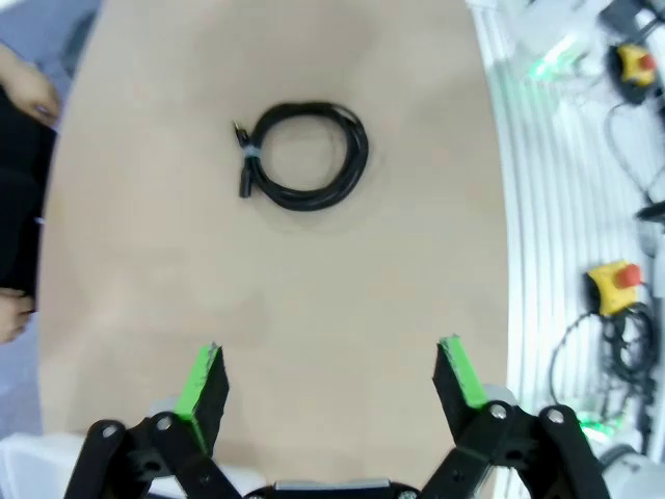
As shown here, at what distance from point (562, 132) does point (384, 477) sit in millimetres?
649

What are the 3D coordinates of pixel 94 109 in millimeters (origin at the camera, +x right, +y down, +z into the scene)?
(-333, -205, 425)

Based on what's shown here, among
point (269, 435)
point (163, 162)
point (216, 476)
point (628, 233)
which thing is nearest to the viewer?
point (216, 476)

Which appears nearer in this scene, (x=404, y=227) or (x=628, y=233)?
(x=404, y=227)

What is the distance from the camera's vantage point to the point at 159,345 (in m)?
0.39

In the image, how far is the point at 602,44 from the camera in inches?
21.62

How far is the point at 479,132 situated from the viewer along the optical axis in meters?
0.43

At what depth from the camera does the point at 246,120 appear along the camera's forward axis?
42.5 cm

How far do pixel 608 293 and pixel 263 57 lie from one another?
2.059 ft

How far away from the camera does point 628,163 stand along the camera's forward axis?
591 mm

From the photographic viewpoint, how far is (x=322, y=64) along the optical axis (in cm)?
43.7

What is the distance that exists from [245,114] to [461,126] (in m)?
0.27

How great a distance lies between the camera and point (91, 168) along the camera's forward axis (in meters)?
0.41

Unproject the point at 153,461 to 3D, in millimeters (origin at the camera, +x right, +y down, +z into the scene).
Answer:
(-51, 58, 88)

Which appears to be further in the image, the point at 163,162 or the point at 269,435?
the point at 163,162

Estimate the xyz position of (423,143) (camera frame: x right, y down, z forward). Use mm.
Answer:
(109, -133, 425)

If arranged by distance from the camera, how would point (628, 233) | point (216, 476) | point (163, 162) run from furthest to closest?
point (628, 233)
point (163, 162)
point (216, 476)

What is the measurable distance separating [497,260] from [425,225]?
0.10 meters

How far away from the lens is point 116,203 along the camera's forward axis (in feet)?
1.34

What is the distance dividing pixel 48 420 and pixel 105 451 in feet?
1.55

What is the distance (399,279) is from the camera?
1.328 ft

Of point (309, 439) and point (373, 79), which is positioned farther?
point (373, 79)

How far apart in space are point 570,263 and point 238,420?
22.54 inches
